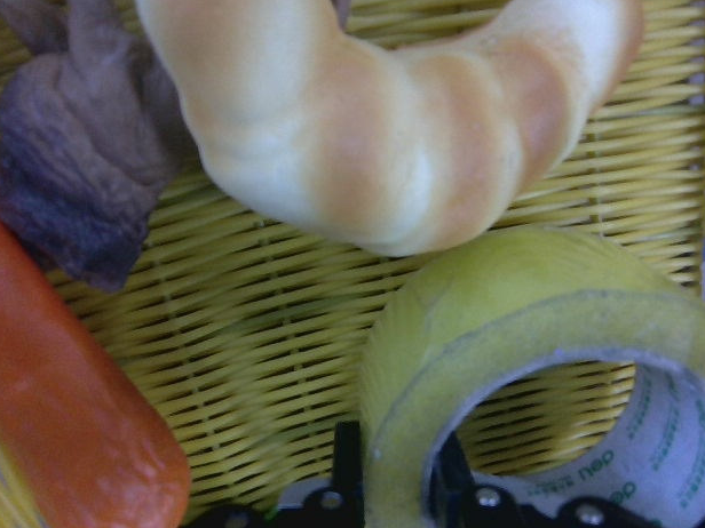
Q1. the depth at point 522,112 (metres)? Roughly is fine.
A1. It's about 0.12 m away.

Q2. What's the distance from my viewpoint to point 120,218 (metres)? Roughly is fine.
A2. The camera is 0.13 m from point 120,218.

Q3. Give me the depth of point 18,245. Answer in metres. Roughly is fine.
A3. Close to 0.13 m.

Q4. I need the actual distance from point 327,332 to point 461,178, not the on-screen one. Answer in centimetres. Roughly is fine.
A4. The distance is about 8 cm.

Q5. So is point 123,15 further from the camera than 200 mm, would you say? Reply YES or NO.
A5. NO

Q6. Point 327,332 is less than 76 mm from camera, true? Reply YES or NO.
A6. NO

